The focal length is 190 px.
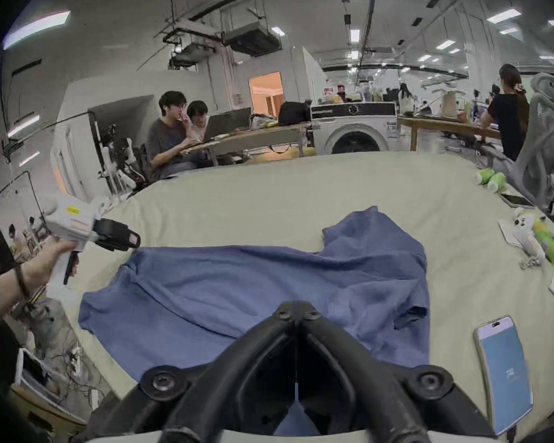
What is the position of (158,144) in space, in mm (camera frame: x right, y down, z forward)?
(-1020, -644, 1363)

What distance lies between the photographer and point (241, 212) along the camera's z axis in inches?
20.10

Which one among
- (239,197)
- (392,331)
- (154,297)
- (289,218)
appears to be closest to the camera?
(392,331)

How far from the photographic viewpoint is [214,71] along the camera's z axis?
469.8 centimetres

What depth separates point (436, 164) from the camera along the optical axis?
0.594m

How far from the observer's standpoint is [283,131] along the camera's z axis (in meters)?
1.139

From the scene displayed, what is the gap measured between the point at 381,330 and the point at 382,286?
5.7cm

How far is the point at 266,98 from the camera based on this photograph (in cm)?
541.8

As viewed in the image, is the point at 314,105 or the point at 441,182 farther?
the point at 314,105

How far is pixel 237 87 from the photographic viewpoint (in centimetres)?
529.7

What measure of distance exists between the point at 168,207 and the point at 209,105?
19.880 feet

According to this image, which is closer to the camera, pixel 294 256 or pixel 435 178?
pixel 294 256

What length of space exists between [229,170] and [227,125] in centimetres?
63.9

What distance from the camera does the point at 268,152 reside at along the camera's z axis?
187.6 centimetres

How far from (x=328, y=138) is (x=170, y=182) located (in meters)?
1.076

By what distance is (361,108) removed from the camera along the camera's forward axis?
1.024 metres

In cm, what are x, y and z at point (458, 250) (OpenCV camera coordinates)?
(30.6, 5.1, 22.6)

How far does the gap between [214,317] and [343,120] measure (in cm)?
128.5

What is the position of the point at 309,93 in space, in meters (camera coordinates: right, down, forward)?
(0.933, -3.949, 5.019)

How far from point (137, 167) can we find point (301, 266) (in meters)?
3.570

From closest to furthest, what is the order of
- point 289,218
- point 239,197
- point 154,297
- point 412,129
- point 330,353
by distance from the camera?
1. point 330,353
2. point 154,297
3. point 289,218
4. point 239,197
5. point 412,129

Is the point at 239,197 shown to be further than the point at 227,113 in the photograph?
No

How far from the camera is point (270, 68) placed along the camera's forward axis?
480.7 centimetres
